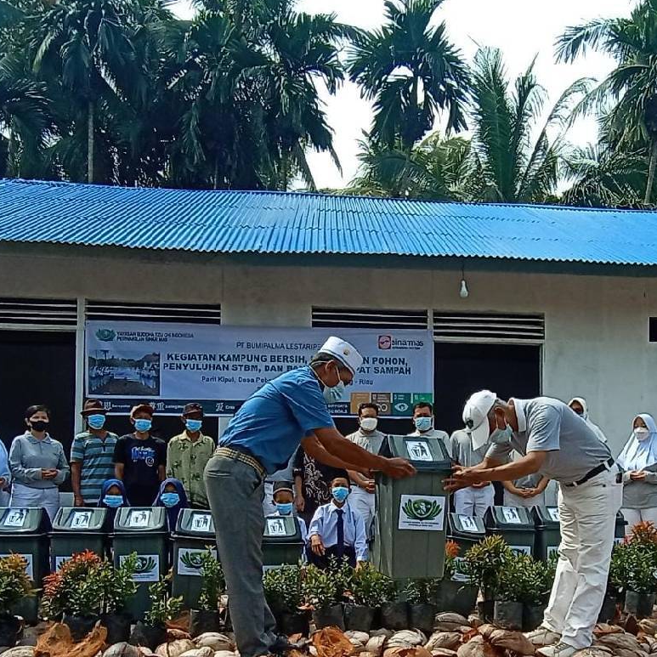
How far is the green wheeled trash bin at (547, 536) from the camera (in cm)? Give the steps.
Endpoints: (542, 505), (548, 560)
True size ~ 40.0 cm
Size in the image = sqrt((548 - 542)**2 + (560 - 505)**2) = 55 px
Focal length ~ 940 px
Distance = focal length * true size / size in the image = 940 * 40.0 / 55 = 683.6 cm
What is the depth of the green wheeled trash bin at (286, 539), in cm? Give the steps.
Endpoints: (284, 516), (283, 565)
True size ~ 32.3 cm
Size in the image = sqrt((284 - 283)**2 + (565 - 516)**2) = 49 px
Distance = focal length * true size / size in the image = 940 * 32.3 / 49 = 619.6 cm
